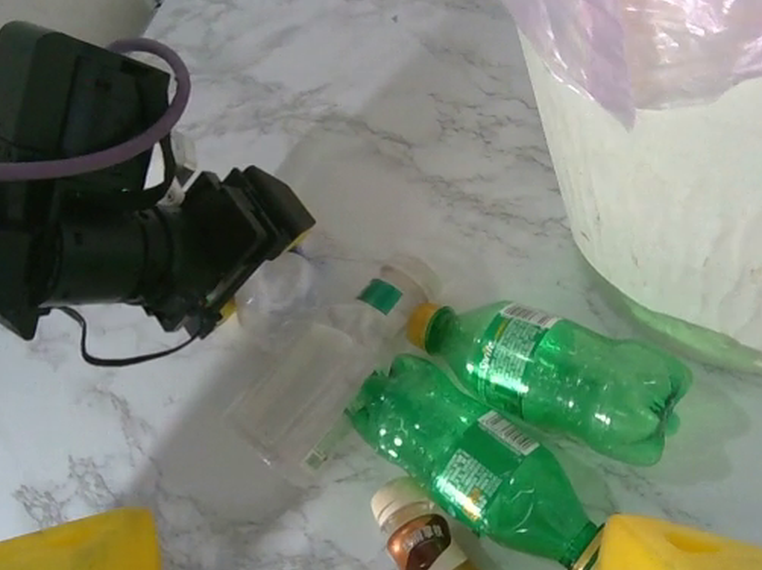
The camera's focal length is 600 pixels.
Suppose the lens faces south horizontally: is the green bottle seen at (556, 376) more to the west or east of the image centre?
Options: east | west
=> west
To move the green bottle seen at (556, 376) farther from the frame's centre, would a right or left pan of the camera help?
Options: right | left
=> left
